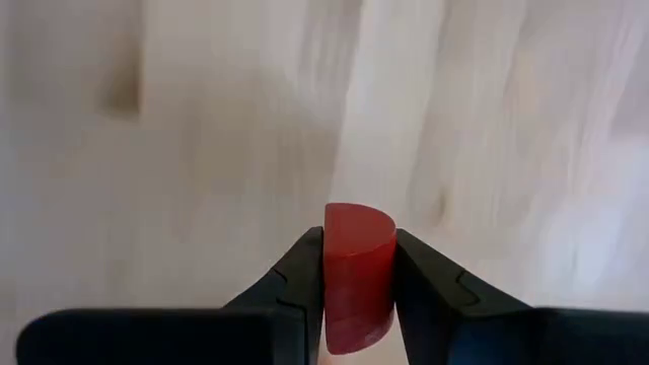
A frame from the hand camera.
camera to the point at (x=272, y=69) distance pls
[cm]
15.7

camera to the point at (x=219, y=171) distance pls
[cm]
16.2

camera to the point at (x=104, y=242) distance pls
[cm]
15.6

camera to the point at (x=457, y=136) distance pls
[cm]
19.2

